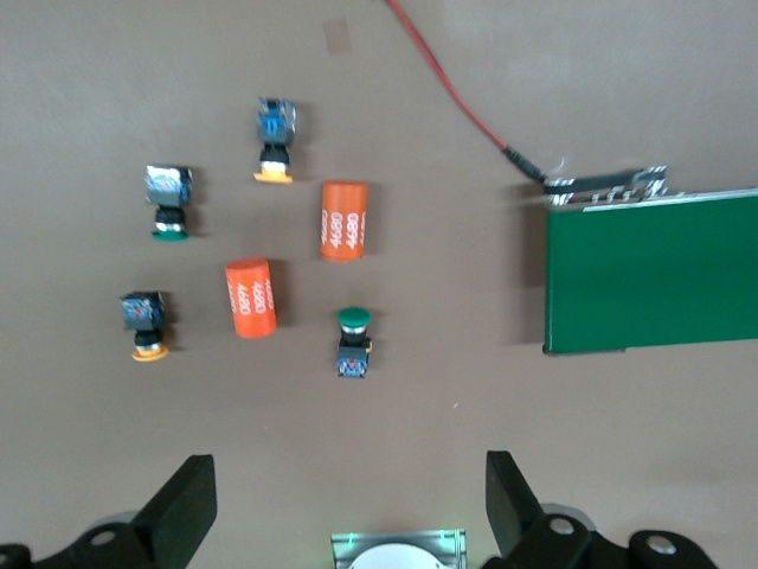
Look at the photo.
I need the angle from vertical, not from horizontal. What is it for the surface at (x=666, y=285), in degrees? 88
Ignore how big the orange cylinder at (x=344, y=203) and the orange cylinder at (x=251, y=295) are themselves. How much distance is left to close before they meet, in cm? 6
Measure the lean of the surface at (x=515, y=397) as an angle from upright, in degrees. 90
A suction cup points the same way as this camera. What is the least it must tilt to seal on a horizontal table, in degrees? 20
